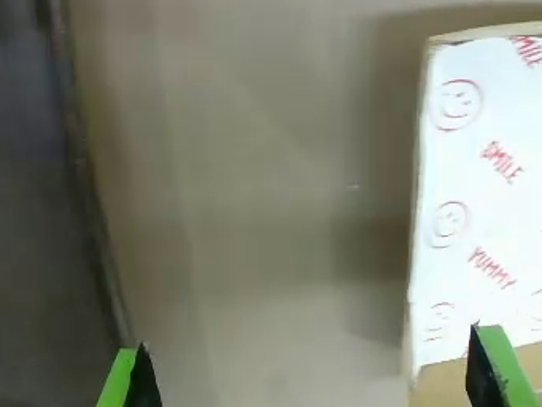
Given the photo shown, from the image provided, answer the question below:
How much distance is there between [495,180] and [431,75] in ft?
0.182

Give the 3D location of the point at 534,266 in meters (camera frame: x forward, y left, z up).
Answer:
(0.203, -0.100, -0.025)

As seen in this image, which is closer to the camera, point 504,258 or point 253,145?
point 253,145

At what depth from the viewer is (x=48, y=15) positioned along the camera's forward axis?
158mm

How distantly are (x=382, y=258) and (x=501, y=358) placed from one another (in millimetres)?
84

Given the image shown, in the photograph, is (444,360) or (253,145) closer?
(253,145)

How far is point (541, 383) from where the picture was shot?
206mm

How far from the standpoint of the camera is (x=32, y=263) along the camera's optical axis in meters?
0.193

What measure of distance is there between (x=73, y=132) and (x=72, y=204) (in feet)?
0.081

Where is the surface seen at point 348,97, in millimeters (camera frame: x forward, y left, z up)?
(174, -24, 32)

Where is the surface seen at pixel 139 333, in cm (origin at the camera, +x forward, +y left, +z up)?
(21.0, 5.0, -4.9)

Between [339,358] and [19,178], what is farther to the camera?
[339,358]

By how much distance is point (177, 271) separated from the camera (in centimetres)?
19.8

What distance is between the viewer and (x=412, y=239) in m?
0.179

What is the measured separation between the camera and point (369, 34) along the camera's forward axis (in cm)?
16.6

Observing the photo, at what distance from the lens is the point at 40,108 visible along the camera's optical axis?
0.557 feet

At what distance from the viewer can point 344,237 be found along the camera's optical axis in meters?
0.194

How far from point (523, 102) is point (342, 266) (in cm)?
8.4

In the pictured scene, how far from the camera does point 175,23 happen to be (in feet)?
0.534

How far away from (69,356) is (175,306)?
51 mm
